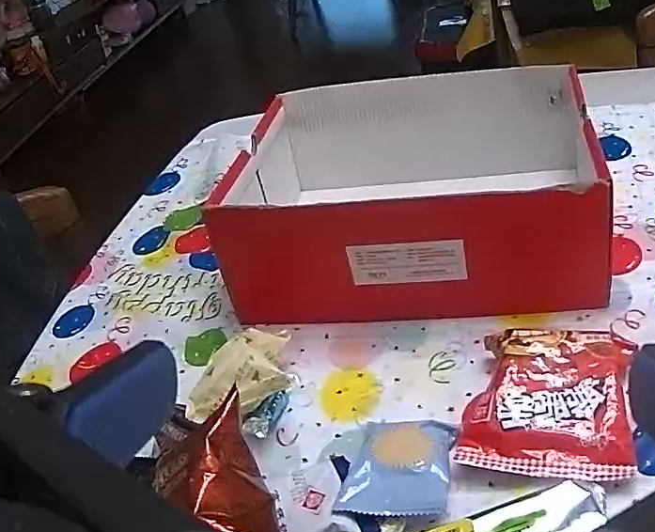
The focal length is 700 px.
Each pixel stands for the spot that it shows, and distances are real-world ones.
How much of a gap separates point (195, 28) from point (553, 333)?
417.9 centimetres

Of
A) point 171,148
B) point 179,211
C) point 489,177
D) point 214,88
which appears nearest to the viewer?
point 489,177

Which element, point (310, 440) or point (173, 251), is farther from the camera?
point (173, 251)

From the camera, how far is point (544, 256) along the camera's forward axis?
453mm

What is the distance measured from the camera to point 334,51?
331.3 cm

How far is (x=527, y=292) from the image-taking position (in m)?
0.47

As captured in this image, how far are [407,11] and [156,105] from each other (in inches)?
57.16

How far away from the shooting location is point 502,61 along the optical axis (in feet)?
7.43

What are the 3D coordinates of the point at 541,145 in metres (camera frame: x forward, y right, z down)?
(0.622, 0.198, -0.110)

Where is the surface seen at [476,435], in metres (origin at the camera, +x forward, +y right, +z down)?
(0.389, 0.083, 0.098)

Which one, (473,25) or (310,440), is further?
(473,25)

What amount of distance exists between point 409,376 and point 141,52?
3.96 m

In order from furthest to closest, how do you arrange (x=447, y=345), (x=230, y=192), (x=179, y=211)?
(x=179, y=211)
(x=230, y=192)
(x=447, y=345)

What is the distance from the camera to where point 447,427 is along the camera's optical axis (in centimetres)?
40.9

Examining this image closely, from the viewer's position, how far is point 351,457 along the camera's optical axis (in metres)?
0.42

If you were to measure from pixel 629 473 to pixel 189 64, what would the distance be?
361.2 cm

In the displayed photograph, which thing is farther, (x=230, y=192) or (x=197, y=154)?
(x=197, y=154)

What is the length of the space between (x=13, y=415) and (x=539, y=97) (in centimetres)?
58.7

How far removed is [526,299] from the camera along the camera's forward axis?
48.0cm

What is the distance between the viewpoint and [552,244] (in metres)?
0.45

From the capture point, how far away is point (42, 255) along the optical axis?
802 millimetres

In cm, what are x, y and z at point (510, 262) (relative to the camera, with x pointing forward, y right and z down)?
(46.1, 12.3, -0.1)

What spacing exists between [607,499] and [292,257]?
264mm
